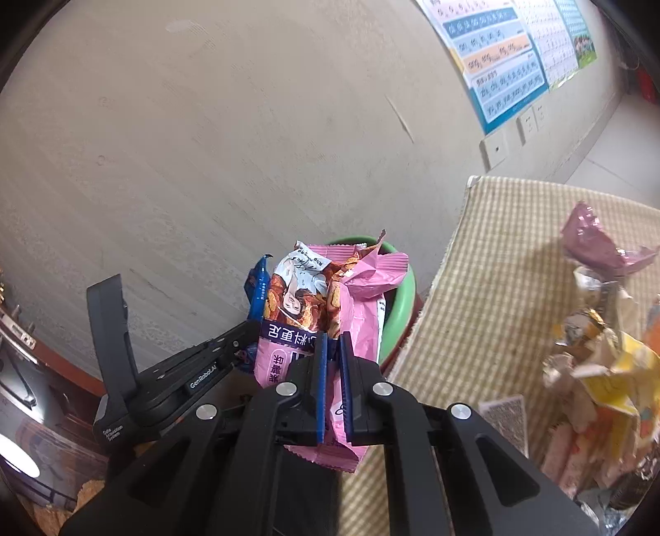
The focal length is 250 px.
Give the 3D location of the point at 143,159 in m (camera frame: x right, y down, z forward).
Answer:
(-0.316, -0.200, 0.306)

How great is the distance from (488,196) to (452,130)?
23.7 cm

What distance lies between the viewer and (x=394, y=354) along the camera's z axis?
10.47 inches

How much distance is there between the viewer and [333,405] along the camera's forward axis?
11.1 cm

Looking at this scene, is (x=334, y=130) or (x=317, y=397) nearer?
(x=317, y=397)

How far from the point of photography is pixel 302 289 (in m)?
0.15

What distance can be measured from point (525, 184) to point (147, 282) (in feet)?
2.34

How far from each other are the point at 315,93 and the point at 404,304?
0.35 m

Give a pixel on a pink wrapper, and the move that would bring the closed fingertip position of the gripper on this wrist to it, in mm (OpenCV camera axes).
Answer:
(355, 322), offset (13, -11, 16)

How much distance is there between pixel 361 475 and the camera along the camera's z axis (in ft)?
0.67

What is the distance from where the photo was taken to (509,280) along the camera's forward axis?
0.23m

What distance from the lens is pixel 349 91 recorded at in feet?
1.13

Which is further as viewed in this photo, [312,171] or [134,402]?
[312,171]

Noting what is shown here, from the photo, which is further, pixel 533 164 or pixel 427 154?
pixel 533 164

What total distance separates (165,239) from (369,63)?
491mm

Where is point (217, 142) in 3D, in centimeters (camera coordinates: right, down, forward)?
(-18.4, -21.9, 33.9)

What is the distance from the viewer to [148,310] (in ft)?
1.59

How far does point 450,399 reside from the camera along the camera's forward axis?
0.21 meters
